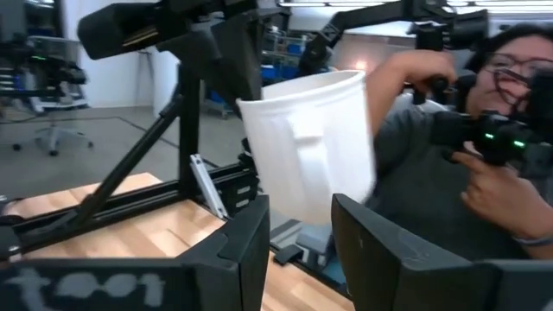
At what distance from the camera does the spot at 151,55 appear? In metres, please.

approximately 4.35 m

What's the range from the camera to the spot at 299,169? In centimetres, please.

approximately 16 cm

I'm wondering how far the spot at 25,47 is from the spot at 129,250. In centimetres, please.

approximately 179 cm

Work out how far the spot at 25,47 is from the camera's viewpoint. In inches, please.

approximately 61 in

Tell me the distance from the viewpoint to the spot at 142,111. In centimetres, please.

approximately 468 cm

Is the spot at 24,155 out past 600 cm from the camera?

no

